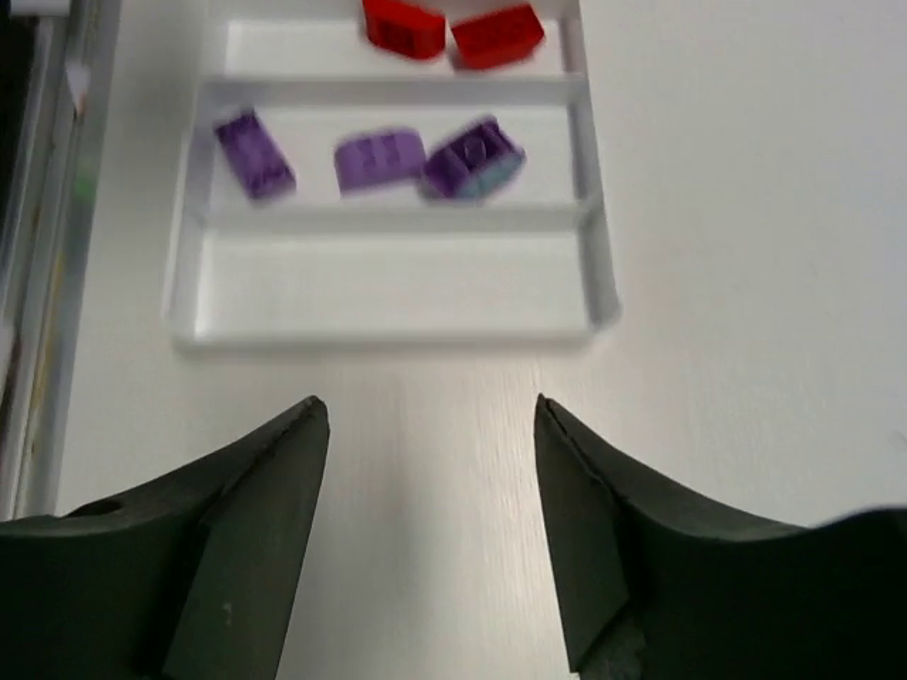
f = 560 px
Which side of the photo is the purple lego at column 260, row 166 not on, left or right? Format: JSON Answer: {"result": "right"}
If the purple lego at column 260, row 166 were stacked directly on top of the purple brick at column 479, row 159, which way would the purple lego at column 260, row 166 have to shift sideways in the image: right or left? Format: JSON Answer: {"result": "right"}
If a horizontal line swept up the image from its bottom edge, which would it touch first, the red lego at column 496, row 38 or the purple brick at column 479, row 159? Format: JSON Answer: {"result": "the purple brick"}
